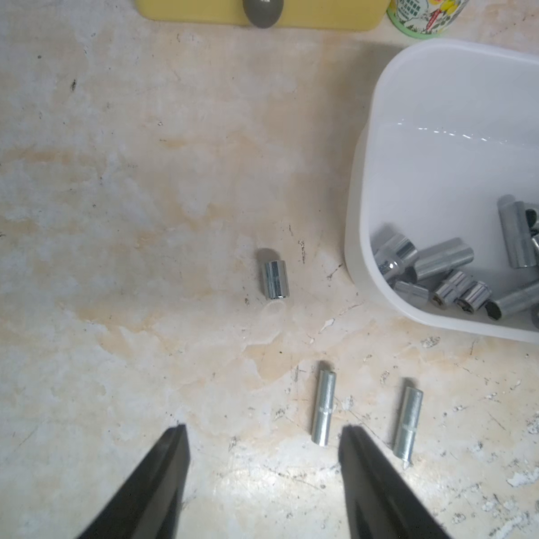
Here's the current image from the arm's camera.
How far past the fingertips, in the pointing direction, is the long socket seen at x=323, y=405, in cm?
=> The long socket seen at x=323, y=405 is 8.8 centimetres ahead.
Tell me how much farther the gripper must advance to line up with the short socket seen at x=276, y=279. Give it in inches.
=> 4.9 inches more.
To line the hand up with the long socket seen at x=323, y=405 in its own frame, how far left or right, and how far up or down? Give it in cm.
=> Go 3.6 centimetres to the right and 8.8 centimetres down.
